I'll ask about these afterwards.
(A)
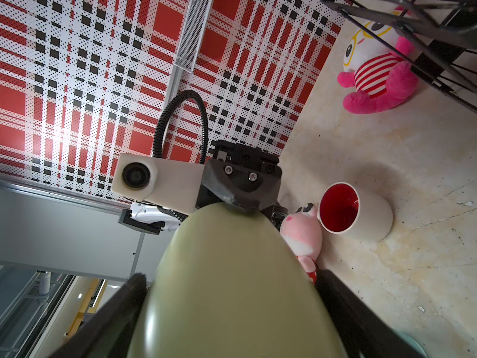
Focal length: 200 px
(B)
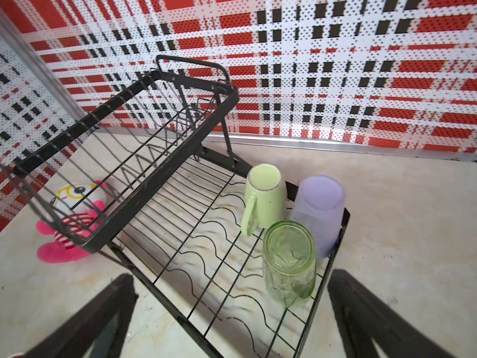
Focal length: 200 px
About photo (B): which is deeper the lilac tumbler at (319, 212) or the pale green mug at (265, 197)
pale green mug
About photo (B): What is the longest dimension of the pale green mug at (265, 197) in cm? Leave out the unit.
11.9
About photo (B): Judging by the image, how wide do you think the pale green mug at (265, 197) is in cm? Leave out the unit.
7.6
